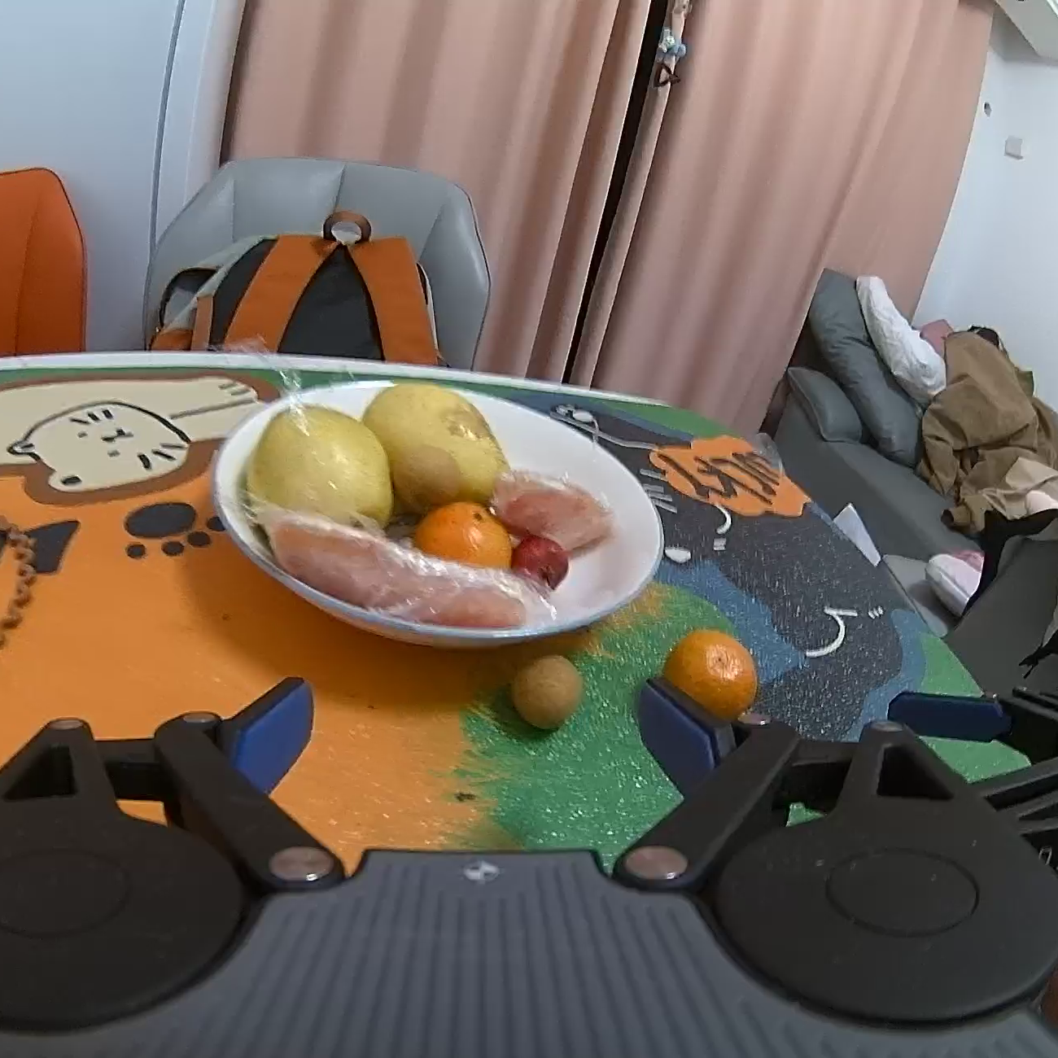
> I'd like to know the width of the small brown kiwi. I need it in cm.
Something like 2.7 cm.
> What's the distance between the small brown kiwi seen at (548, 692) and the sofa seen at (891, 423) (cm)?
Roughly 199.5 cm.
> Who is nearer to the camera, the small brown kiwi or the backpack?
I'd say the small brown kiwi.
